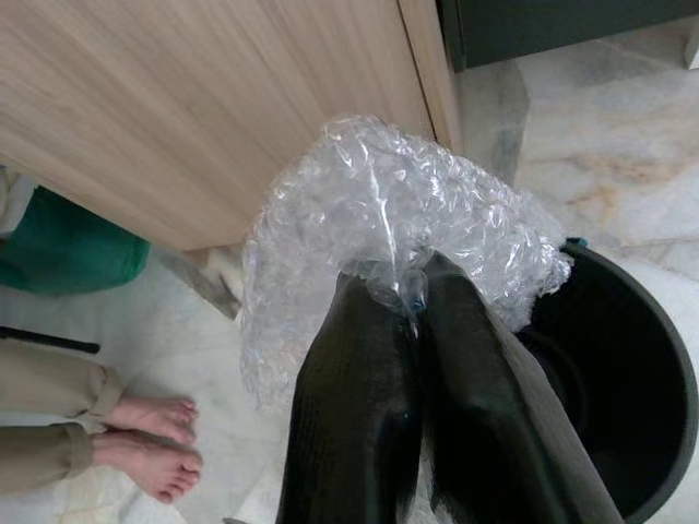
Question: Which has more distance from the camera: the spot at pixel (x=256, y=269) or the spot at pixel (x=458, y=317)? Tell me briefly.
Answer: The spot at pixel (x=256, y=269).

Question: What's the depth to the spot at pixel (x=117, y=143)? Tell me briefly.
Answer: Estimated at 540 millimetres.

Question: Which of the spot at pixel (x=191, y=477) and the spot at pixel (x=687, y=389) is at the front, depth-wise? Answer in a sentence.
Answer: The nearer one is the spot at pixel (x=687, y=389).

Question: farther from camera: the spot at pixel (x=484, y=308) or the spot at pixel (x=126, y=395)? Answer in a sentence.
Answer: The spot at pixel (x=126, y=395) is the more distant one.

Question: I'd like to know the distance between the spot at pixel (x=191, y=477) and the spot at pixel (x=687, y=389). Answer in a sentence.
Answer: It comes to 763 millimetres.

